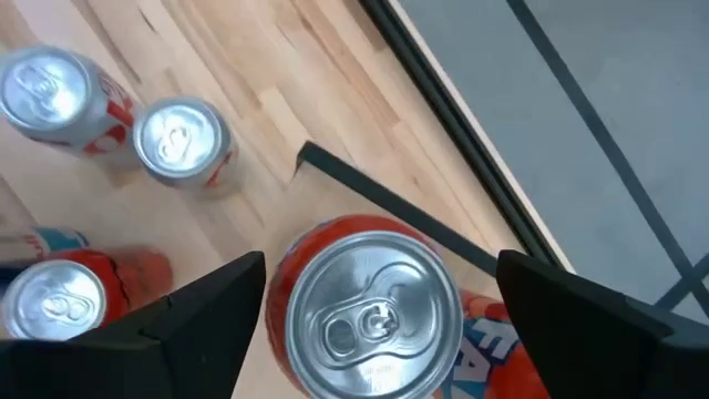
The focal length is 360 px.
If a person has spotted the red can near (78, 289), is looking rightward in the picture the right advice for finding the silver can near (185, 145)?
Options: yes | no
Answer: yes
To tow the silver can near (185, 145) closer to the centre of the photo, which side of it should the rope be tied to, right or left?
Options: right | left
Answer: right
